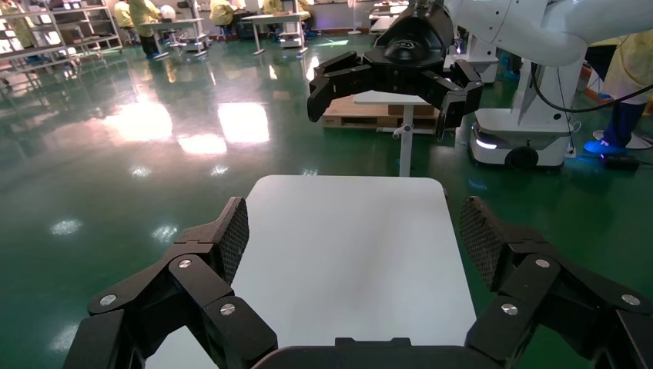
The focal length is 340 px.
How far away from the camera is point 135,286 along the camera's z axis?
0.097 meters

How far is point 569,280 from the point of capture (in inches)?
4.04

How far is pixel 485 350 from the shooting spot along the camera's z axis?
7.2 centimetres

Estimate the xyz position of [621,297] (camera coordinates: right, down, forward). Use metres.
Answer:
(0.082, 0.030, 0.092)

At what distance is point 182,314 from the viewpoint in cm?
10.5

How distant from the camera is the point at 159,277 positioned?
0.341 feet

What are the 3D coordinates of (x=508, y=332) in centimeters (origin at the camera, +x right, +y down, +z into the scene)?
(4.2, 3.4, 7.7)

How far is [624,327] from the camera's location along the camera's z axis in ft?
0.270

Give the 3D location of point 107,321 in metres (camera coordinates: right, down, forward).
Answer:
(-0.056, 0.034, 0.084)

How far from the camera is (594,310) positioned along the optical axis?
0.093m

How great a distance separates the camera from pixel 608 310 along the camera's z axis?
90 mm

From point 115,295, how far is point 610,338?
0.135 metres

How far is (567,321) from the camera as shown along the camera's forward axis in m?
0.099
